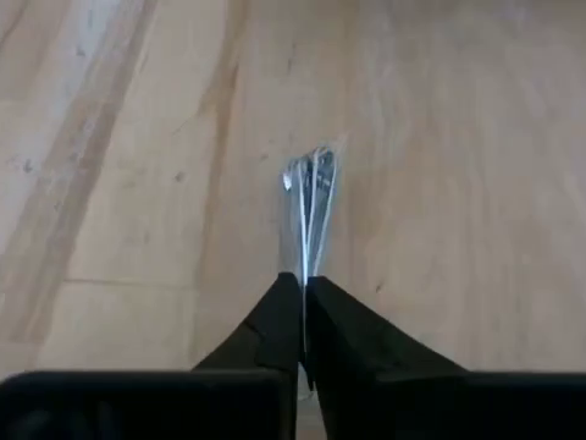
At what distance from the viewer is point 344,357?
6.8 cm

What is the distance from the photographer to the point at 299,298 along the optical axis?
0.292ft

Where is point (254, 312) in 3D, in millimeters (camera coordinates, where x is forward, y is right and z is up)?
(79, -8, -19)

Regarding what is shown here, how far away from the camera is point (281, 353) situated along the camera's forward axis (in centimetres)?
6.3

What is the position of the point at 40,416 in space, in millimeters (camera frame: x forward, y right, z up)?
(33, -23, -18)

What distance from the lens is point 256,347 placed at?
2.52 inches

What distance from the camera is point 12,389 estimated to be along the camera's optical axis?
33mm

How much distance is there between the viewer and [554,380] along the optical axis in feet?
0.118

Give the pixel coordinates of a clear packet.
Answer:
[309,194]

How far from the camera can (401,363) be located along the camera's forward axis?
6.1cm

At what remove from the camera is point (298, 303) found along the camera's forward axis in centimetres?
8.7
